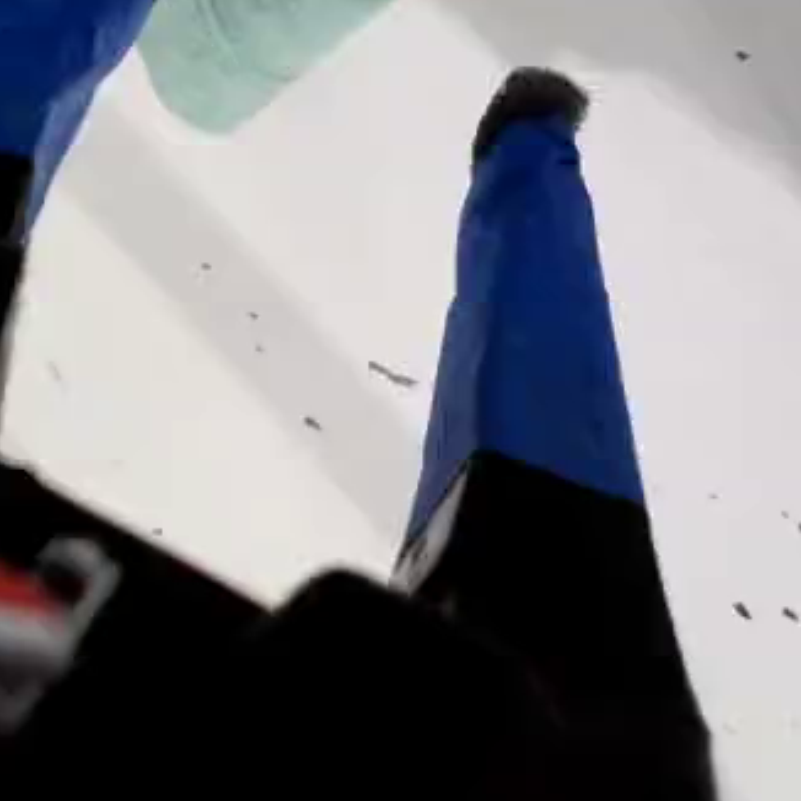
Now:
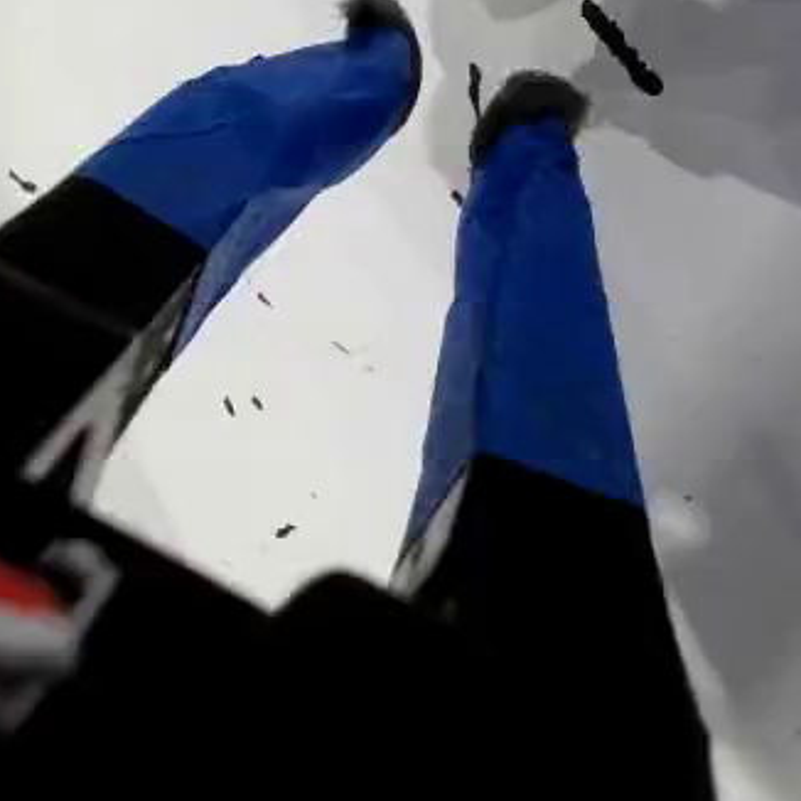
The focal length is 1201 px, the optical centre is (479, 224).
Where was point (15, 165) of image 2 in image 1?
[384, 359]
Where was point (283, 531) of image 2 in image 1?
out of view
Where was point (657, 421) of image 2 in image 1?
out of view
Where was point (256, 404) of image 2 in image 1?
[785, 606]
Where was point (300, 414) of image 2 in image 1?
out of view
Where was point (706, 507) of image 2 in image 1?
out of view
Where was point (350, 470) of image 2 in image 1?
out of view
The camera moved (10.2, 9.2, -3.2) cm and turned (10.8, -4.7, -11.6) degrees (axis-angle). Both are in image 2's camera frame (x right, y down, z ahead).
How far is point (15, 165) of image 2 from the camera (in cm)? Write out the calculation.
Match in image 1: (384, 359)
Lens distortion: small
Without the rotation = (384, 359) rotated by (-10.8, 4.7, 11.6) degrees = (431, 581)
Shift in x = 431 − 15 = 416 px
Pixels from centre = 431 − 479 = -48 px
Depth = (focal length × move right − pixels from centre × move ahead) ÷ shift = (1201 × 10.2 − (-48) × (-3.2)) ÷ 416 = (12250.2 − 153.6) ÷ 416 = 12096.6 ÷ 416 = 29.1 cm
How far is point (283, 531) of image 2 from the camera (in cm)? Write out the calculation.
Match in image 1: out of view, so can't triangulate
Depth ≈ 24.6 cm
